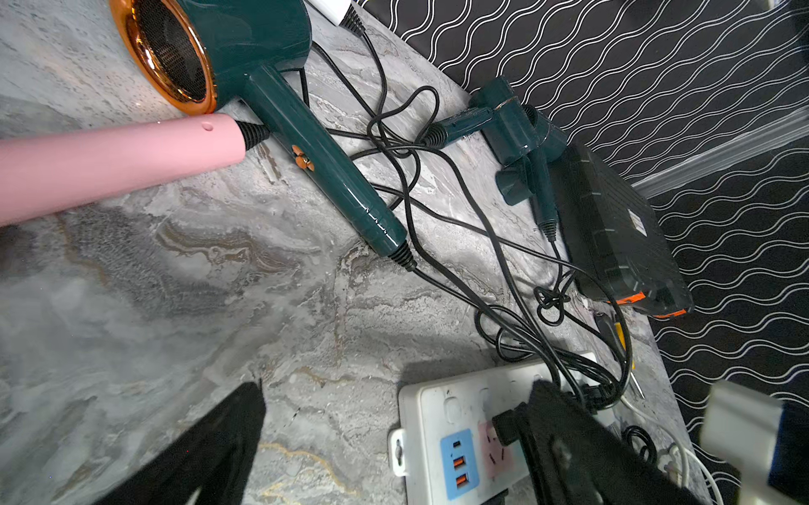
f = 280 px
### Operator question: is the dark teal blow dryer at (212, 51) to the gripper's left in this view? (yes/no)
yes

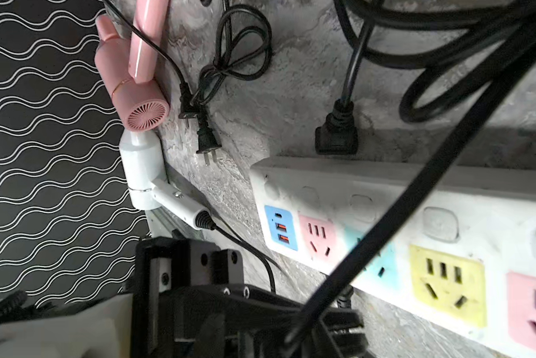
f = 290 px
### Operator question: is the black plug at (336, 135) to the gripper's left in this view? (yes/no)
no

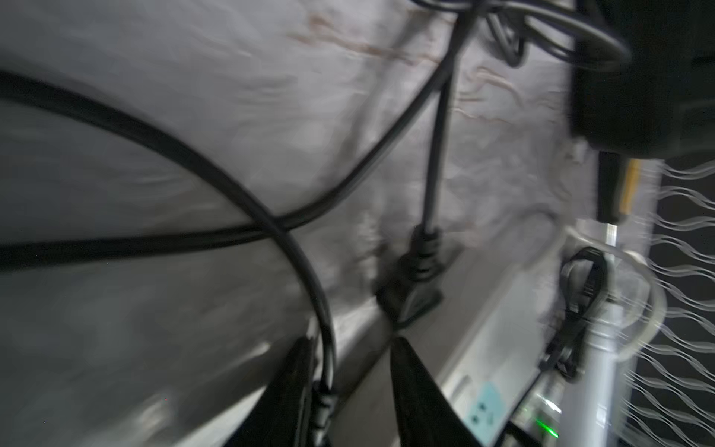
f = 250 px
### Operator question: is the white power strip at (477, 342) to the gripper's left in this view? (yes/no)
no

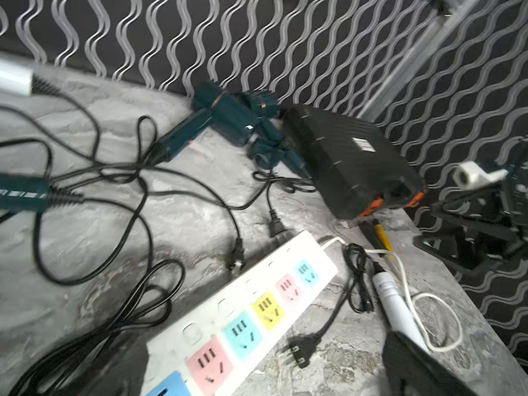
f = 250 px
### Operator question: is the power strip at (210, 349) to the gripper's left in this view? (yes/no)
yes

